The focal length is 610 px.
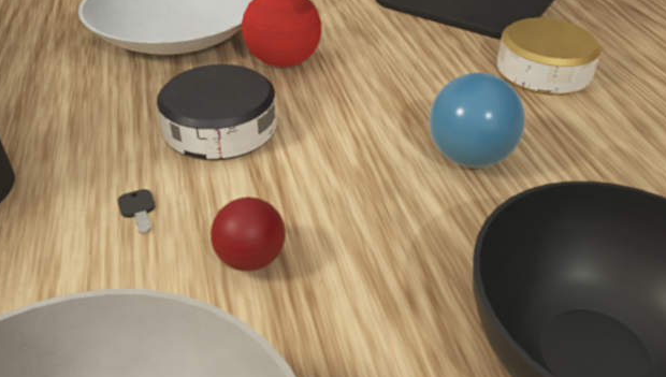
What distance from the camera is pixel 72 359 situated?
27.5cm

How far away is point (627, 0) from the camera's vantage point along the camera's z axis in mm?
664

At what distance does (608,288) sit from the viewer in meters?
0.341

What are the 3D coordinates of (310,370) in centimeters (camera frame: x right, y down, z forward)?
(-1.1, 9.2, 31.3)

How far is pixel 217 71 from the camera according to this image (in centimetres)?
46.8

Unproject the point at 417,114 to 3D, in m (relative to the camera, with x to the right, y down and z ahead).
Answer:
(0.068, -0.060, 0.488)

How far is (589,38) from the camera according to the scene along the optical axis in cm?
51.8

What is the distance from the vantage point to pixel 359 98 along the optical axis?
0.506 meters

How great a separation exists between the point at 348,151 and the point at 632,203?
0.651 feet

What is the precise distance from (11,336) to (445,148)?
27.4cm

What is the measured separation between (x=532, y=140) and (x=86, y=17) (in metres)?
0.401

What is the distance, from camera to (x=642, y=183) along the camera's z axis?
16.73 inches

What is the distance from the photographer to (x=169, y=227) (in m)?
0.390

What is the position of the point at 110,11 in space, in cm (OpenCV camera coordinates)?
(-21.3, -17.0, 58.9)

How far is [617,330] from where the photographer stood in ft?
1.068

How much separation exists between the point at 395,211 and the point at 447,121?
0.225 ft
